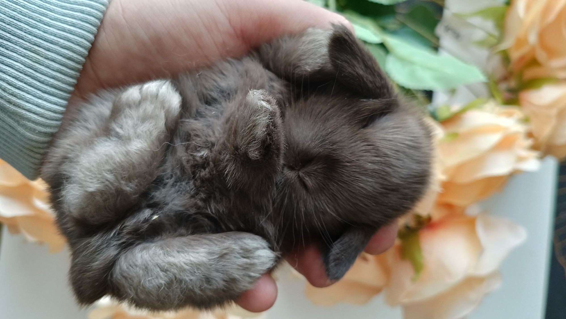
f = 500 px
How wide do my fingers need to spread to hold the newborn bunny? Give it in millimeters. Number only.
67
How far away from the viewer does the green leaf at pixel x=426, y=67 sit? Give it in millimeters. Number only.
198
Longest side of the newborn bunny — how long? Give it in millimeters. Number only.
121
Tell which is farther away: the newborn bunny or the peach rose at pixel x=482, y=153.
peach rose
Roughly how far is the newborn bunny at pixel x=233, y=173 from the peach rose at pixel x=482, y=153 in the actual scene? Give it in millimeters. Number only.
102
